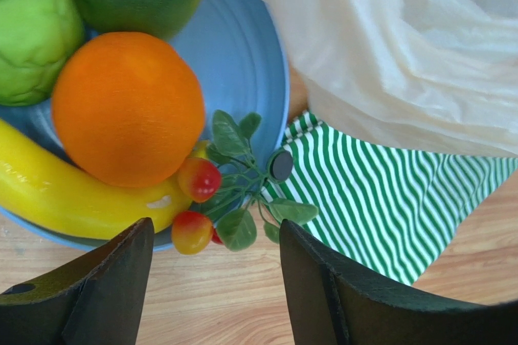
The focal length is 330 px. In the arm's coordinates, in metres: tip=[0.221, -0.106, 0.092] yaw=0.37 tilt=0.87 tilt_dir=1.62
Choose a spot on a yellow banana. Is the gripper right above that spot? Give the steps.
Yellow banana: at (2, 179)
Where the gripper would land: (190, 215)
Error right in the image ≈ -0.090 m
Error up in the image ≈ 0.021 m
Image right, in the arm's axes = (cos(yaw), sin(yaw)) = (cos(0.37), sin(0.37)) = (0.932, 0.362)
Image up, in the arm's axes = (-sin(yaw), cos(yaw)) = (-0.362, 0.932)
Move = error right · image right + error up · image up = -0.090 · (0.932, 0.362) + 0.021 · (-0.362, 0.932) = (-0.091, -0.013) m
New position = tip + move = (0.221, -0.106) + (-0.091, -0.013) = (0.130, -0.119) m
Length of the move = √((-0.091)² + (-0.013)²) = 0.092 m
Lined up (within 0.02 m)? 0.092 ≥ 0.02, so no
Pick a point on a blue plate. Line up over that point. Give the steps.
Blue plate: at (247, 69)
Where the gripper would land: (190, 215)
Error right in the image ≈ 0.049 m
Error up in the image ≈ 0.095 m
Image right, in the arm's axes = (cos(yaw), sin(yaw)) = (cos(0.37), sin(0.37)) = (0.932, 0.362)
Image up, in the arm's axes = (-sin(yaw), cos(yaw)) = (-0.362, 0.932)
Move = error right · image right + error up · image up = 0.049 · (0.932, 0.362) + 0.095 · (-0.362, 0.932) = (0.011, 0.106) m
New position = tip + move = (0.221, -0.106) + (0.011, 0.106) = (0.232, 0.000) m
Length of the move = √(0.011² + 0.106²) = 0.107 m
Lined up before the move (within 0.02 m)? 0.107 ≥ 0.02, so no
